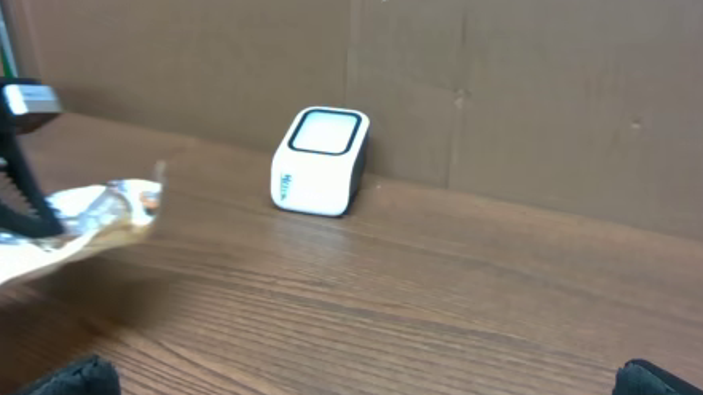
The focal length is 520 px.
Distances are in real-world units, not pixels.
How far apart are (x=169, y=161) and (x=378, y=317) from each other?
0.422 meters

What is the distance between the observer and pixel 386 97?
0.648m

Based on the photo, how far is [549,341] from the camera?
389mm

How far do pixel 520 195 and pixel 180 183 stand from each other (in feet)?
1.352

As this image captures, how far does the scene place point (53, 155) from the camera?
710mm

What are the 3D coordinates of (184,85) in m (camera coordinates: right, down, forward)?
(-0.254, -0.171, 0.793)

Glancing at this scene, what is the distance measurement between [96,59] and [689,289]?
2.915ft

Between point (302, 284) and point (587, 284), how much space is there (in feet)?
0.841

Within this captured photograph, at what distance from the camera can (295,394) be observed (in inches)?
13.33

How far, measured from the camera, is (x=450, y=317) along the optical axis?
1.355 ft

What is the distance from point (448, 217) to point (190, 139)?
426 millimetres

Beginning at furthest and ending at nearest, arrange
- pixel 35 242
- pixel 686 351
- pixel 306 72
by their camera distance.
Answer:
pixel 306 72 → pixel 686 351 → pixel 35 242

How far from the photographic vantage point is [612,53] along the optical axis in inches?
20.34

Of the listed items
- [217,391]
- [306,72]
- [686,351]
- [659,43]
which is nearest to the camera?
[217,391]

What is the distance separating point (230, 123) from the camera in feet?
2.550

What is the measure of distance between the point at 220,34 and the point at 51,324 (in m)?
0.466

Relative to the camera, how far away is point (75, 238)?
0.324m

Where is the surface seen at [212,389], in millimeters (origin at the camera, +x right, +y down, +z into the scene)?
(-90, 125, 340)

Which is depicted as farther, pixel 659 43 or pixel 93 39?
pixel 93 39

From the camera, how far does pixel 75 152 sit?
72.4 cm

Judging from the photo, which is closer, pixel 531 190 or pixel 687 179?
pixel 687 179

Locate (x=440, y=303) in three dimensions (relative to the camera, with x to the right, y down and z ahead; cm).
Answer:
(7.5, 8.8, 43.0)
